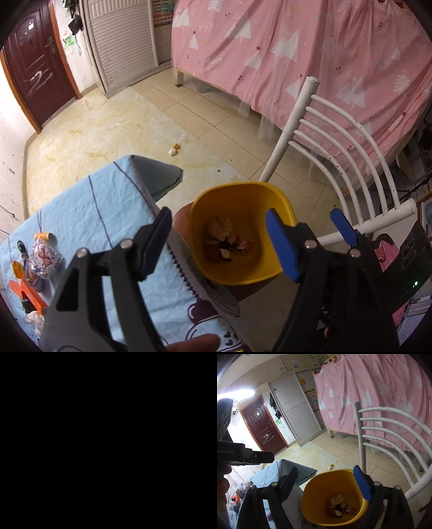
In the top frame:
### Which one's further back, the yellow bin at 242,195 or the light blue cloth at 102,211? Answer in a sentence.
Looking at the yellow bin at 242,195 and the light blue cloth at 102,211, the one further back is the yellow bin.

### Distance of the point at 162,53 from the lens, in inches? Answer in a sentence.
Seen from the camera, the point at 162,53 lies at a depth of 67.7 in.

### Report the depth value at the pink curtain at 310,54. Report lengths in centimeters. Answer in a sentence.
The pink curtain at 310,54 appears at a camera distance of 67.2 cm.

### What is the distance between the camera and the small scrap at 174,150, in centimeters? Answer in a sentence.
In this image, the depth of the small scrap at 174,150 is roughly 119.0 cm.

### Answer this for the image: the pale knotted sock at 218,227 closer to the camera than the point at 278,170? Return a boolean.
true

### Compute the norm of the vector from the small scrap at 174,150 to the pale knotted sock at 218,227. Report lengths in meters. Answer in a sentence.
The small scrap at 174,150 and the pale knotted sock at 218,227 are 0.832 m apart.

